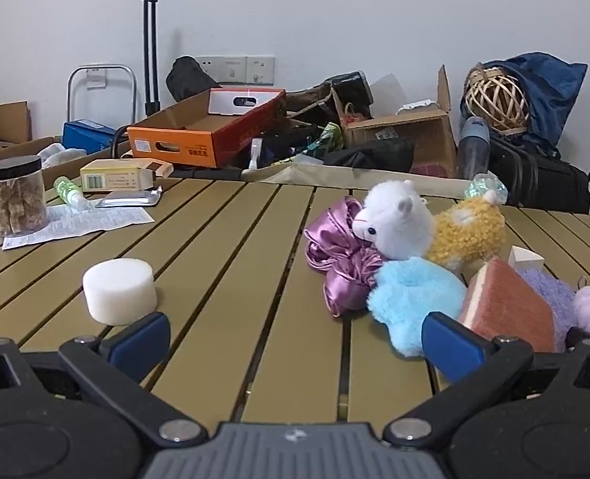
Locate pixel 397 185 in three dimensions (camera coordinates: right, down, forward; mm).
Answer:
(84, -44, 314)

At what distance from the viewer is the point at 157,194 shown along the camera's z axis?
584 mm

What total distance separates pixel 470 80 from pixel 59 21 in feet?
4.77

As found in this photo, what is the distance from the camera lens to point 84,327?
0.909ft

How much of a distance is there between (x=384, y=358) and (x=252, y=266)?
0.17 m

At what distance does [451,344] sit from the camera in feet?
0.38

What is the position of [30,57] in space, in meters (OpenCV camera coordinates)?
(-1.048, -0.697, 1.172)

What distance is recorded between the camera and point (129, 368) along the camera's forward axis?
106 millimetres

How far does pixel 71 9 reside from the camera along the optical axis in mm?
1098

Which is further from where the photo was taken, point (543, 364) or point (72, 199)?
point (72, 199)

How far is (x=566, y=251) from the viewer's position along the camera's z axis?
1.453 ft

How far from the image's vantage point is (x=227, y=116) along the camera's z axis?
3.319ft

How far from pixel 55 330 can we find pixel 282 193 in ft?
1.41

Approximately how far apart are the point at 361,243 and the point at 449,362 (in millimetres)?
233

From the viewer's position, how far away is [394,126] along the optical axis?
2.553 ft

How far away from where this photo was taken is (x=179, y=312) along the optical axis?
31.1cm

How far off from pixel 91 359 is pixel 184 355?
18.6 cm

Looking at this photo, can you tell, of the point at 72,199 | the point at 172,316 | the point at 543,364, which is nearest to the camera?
the point at 543,364

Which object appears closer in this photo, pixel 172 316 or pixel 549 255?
pixel 172 316

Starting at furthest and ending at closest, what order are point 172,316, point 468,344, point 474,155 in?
point 474,155
point 172,316
point 468,344

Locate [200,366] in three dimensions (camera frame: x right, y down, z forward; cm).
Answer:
(-6.4, 8.6, 25.2)

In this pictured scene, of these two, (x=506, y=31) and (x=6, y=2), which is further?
(x=6, y=2)

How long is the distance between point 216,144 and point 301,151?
17.1cm
